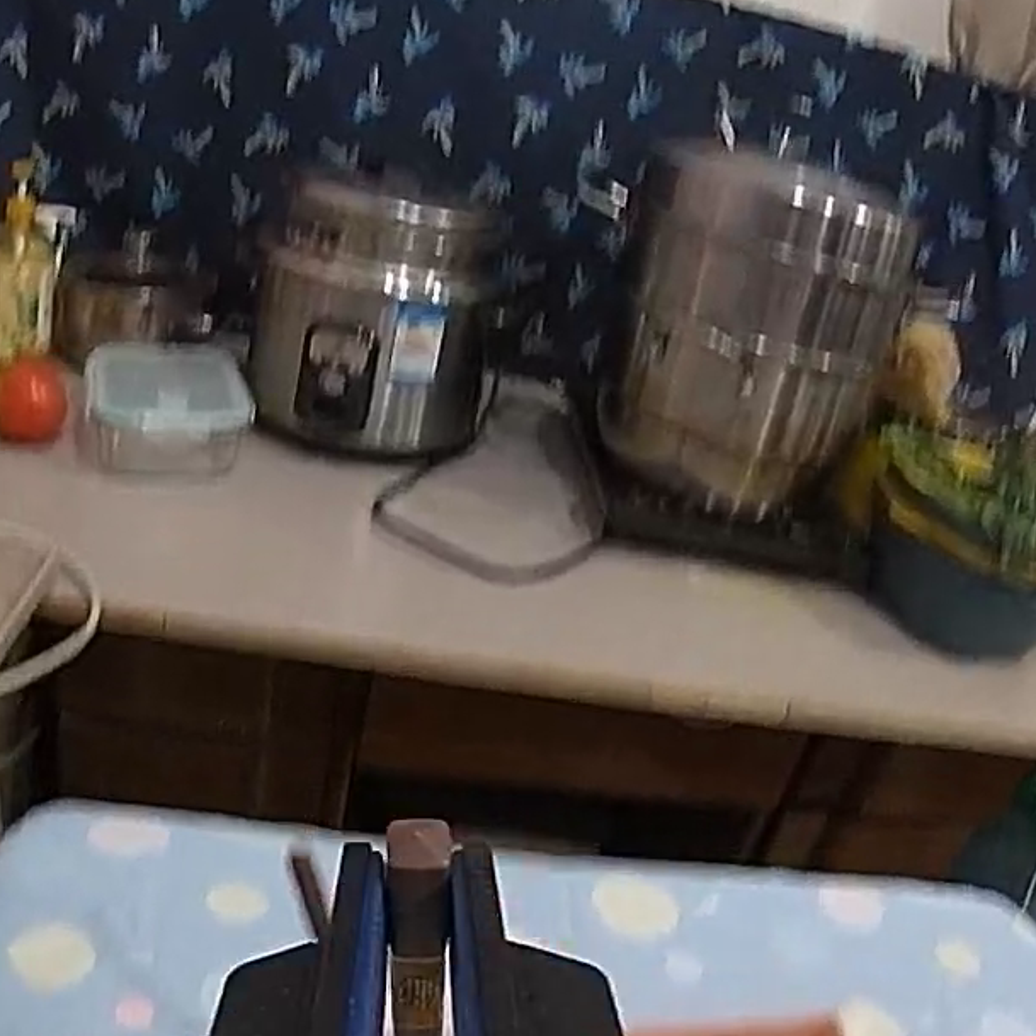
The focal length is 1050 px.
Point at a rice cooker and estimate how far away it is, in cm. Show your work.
Position in the image: (373, 330)
Endpoints: (357, 459), (396, 187)
Size in pixels = √((396 − 357)² + (459 − 187)²) = 275 px
Actual size ≈ 26.1 cm
Distance from the camera = focal length × actual size ÷ size in pixels = 1050 × 26.1 ÷ 275 = 99.7 cm
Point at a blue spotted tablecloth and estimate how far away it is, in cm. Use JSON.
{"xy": [109, 994], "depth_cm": 49.1}
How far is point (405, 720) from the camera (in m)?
0.909
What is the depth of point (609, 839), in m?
1.059
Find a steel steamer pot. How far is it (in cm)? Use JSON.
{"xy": [764, 313], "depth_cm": 85.3}
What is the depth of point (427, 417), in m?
1.016
